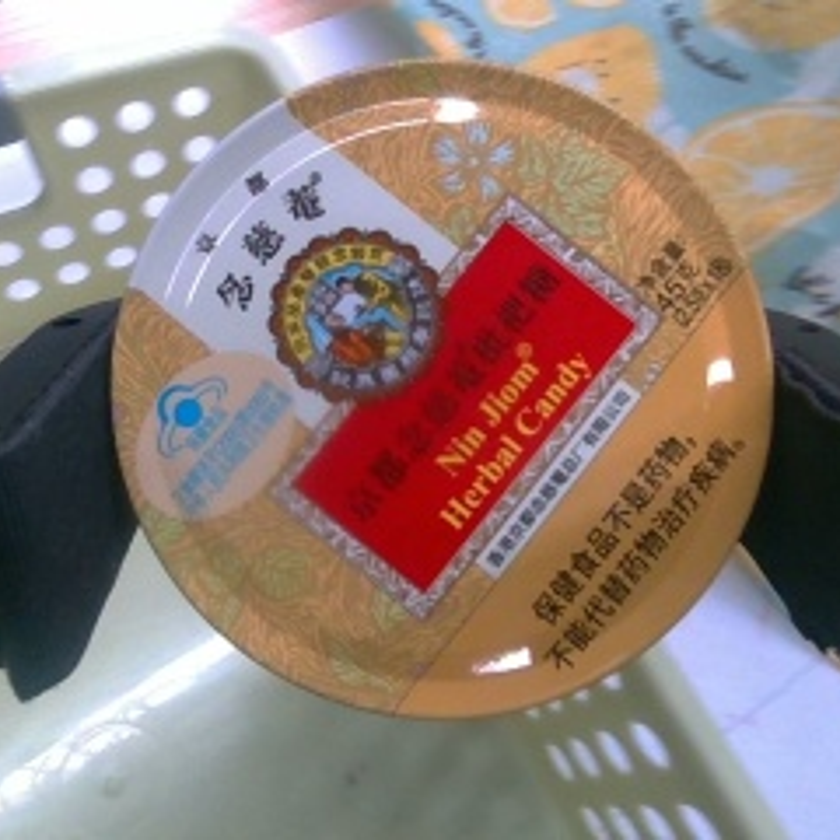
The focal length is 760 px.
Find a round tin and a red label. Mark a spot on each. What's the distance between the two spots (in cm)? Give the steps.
Round tin: at (442, 362), depth ≈ 6.9 cm
Red label: at (428, 449), depth ≈ 6.9 cm
Difference across the image ≈ 0.8 cm
Depth difference = 6.9 − 6.9 = 0.0 cm
Distance = √(difference across the image² + depth difference²) = √(0.8² + 0.0²) = 0.8 cm
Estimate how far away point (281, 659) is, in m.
0.07
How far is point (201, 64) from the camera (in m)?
0.19
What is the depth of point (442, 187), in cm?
7.0
